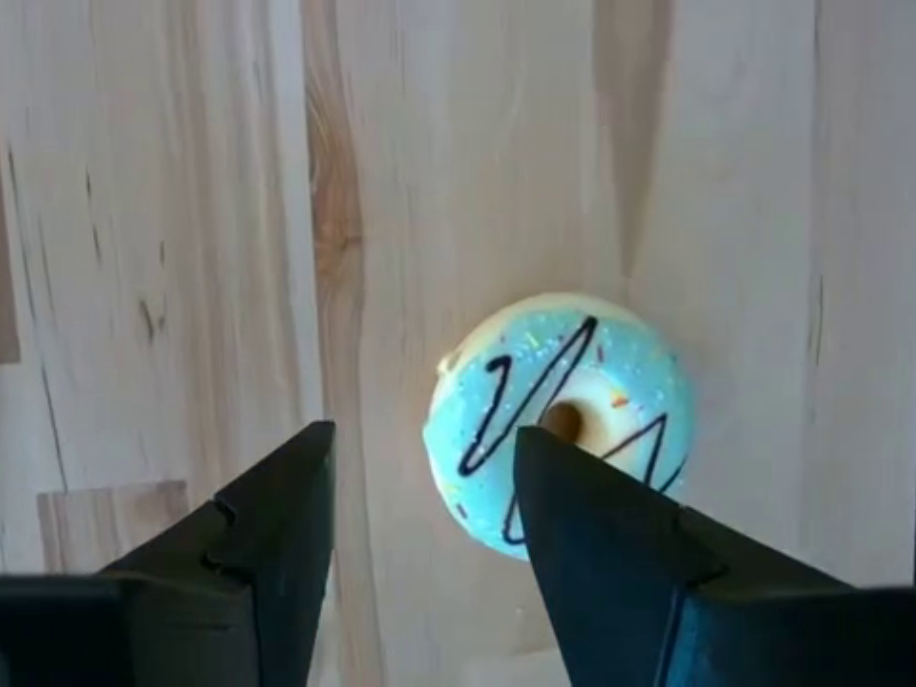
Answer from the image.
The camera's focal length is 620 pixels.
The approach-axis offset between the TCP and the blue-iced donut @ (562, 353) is 0.074m.
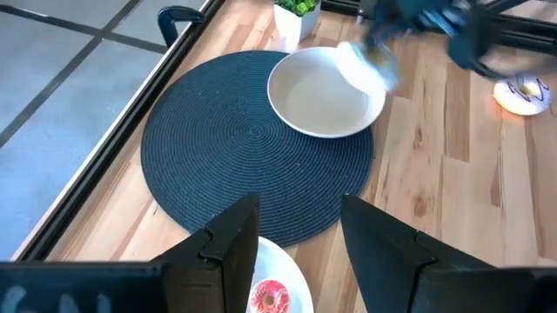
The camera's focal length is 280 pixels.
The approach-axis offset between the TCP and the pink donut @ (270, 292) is 0.169m.
